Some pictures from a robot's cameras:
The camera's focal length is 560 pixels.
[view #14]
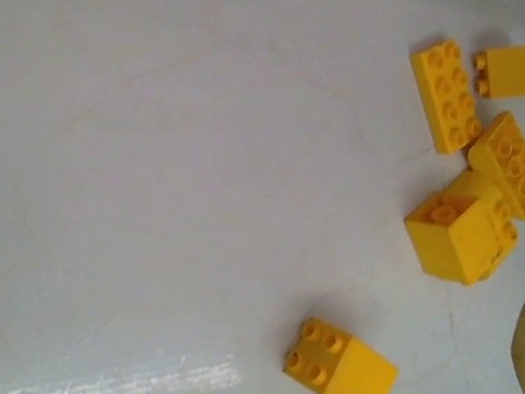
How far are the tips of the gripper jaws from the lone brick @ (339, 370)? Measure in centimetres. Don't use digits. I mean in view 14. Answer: nineteen centimetres
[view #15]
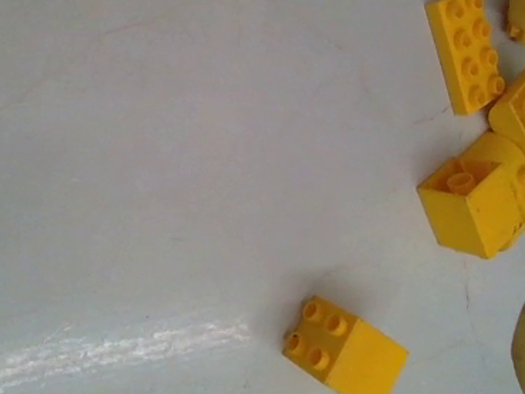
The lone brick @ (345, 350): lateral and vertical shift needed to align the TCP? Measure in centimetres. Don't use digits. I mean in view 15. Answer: five centimetres to the right and twelve centimetres down
